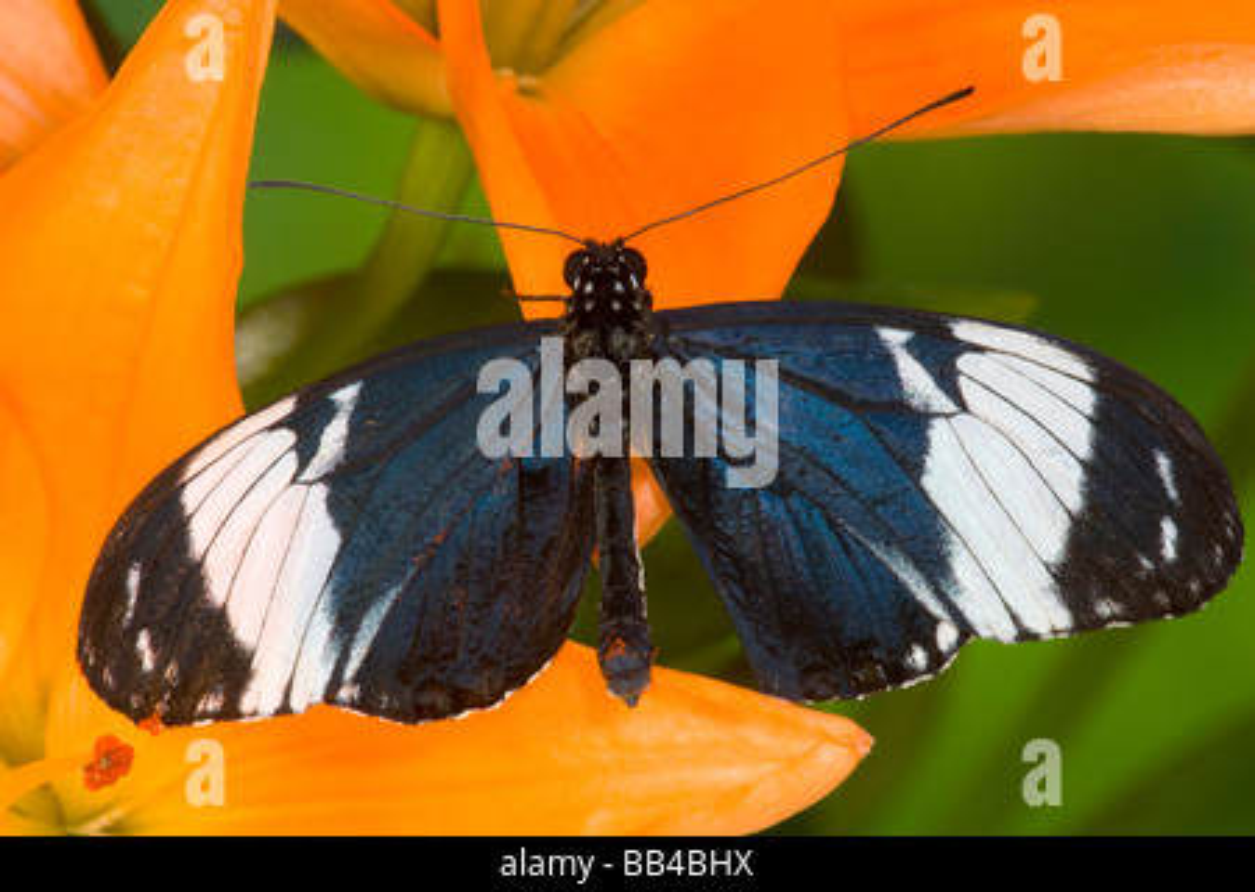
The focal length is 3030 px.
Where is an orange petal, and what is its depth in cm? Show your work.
Position in the image: (492, 767)
Edge pixels: (62, 784), (865, 745)
Size in the image = √((865 - 62)² + (784 - 745)²) = 804 px
True size ≈ 5.1 cm
Distance from the camera = focal length × true size / size in the image = 3030 × 5.1 / 804 = 19.2 cm
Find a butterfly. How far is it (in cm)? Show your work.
Position in the image: (773, 517)
Edge pixels: (96, 567), (1217, 458)
Size in the image = √((1217 - 96)² + (567 - 458)²) = 1126 px
True size ≈ 7.4 cm
Distance from the camera = focal length × true size / size in the image = 3030 × 7.4 / 1126 = 19.9 cm
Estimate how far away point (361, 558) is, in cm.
19.7
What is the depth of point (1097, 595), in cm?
19.6
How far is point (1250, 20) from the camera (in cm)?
20.7
